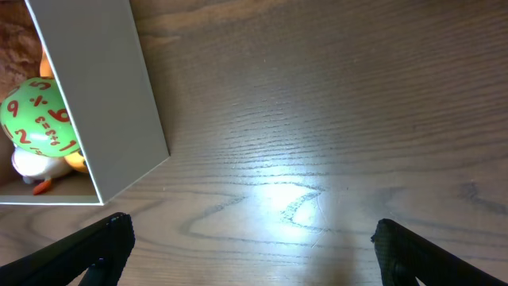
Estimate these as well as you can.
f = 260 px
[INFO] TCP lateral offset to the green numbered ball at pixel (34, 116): left: 0.160 m
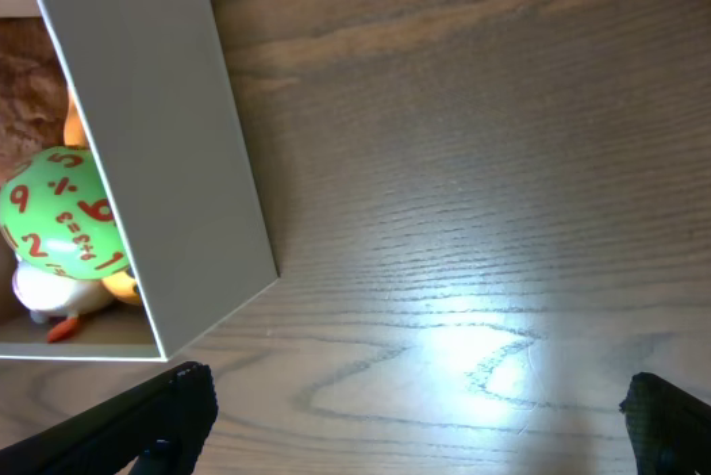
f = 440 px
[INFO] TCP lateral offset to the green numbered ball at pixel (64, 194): left: 0.163 m
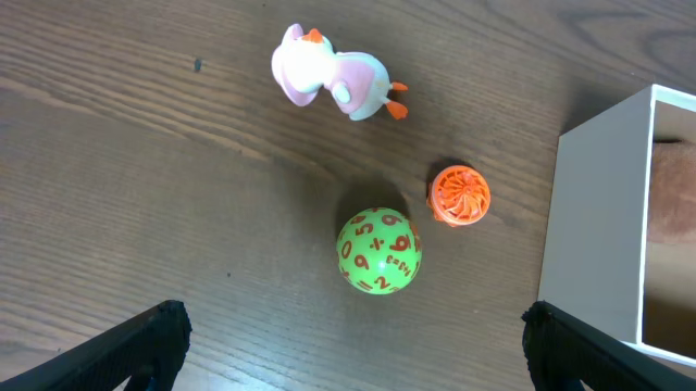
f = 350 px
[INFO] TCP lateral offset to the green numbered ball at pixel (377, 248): right: 0.019 m
